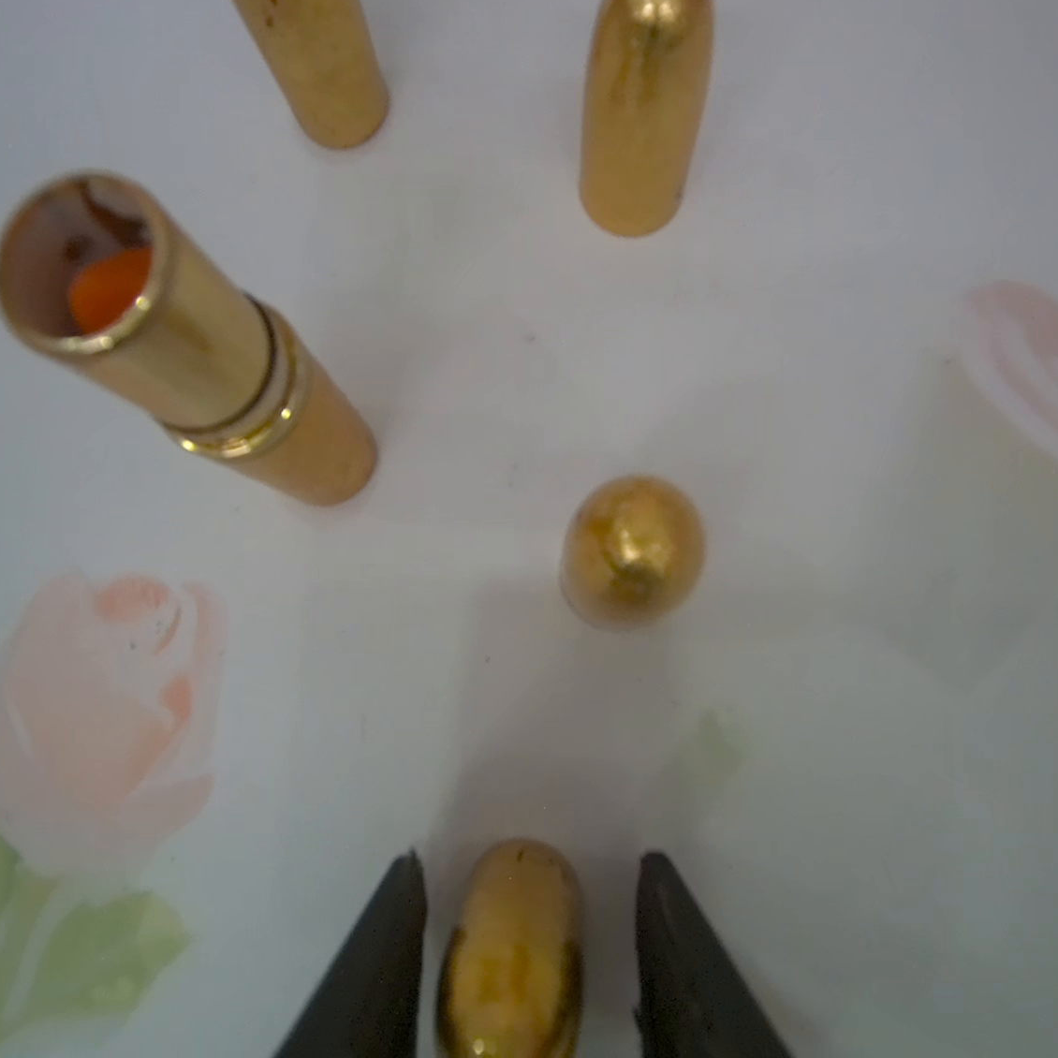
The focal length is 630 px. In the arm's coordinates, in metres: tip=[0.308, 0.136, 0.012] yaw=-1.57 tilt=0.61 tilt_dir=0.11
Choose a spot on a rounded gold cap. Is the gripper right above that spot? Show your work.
Rounded gold cap: pixel (511, 946)
Spot straight below the gripper: (531, 880)
Error right in the picture ~ -0.001 m
Error up in the picture ~ 0.000 m
Picture right, in the arm's axes = (cos(yaw), sin(yaw)) = (cos(-1.57), sin(-1.57)) = (0.001, -1.000)
Picture up, in the arm's axes = (-sin(yaw), cos(yaw)) = (1.000, 0.001)
Move = error right * picture right + error up * picture up = -0.001 * (0.001, -1.000) + 0.000 * (1.000, 0.001) = (0.000, 0.001) m
Goal = tip + move = (0.308, 0.136) + (0.000, 0.001) = (0.308, 0.137) m
Length of the move = sqrt(0.000**2 + 0.001**2) = 0.001 m
Lined up (within 0.02 m)? 0.001 < 0.02, so yes
